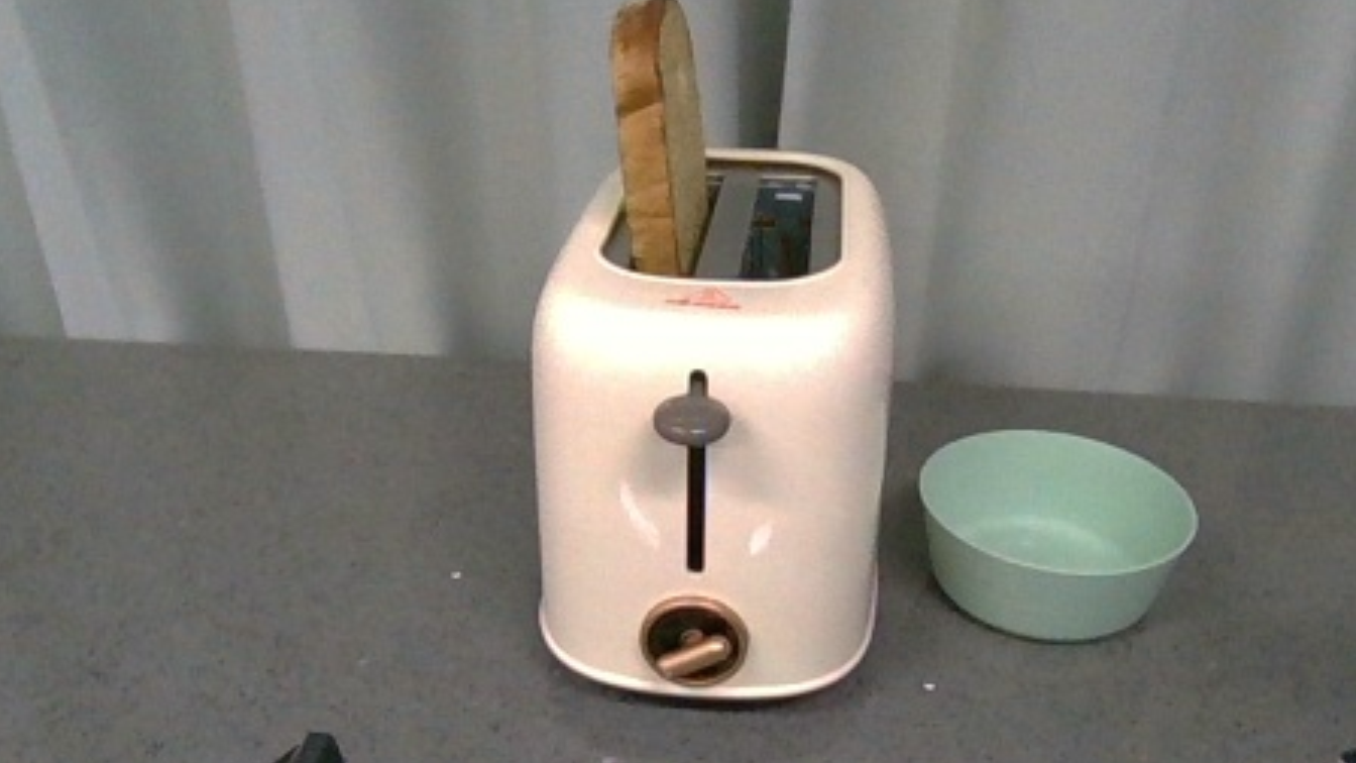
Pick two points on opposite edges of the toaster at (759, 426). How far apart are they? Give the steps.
Physical span ≈ 12.2 cm
Opposite edges: (534, 426), (885, 426)
Span in the image = 885 - 534 = 351 px
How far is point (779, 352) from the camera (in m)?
0.388
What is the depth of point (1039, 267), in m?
0.695
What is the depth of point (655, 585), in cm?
43.1
